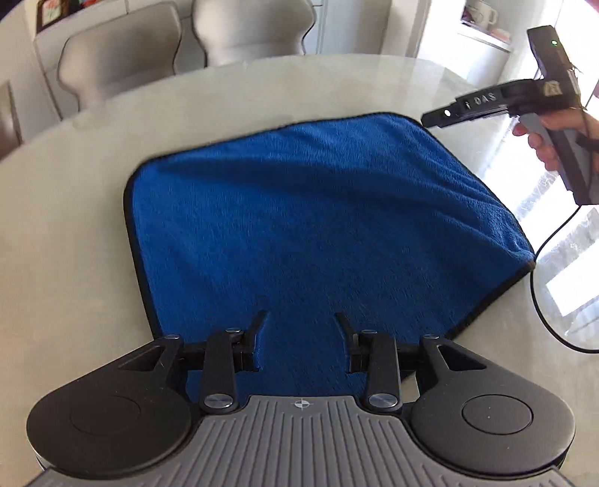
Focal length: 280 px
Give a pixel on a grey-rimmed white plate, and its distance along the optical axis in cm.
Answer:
I don't see the grey-rimmed white plate anywhere in the frame.
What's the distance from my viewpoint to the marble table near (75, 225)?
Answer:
It's 21.0 cm away.
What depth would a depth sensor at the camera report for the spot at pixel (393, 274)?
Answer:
The depth is 20.0 cm.
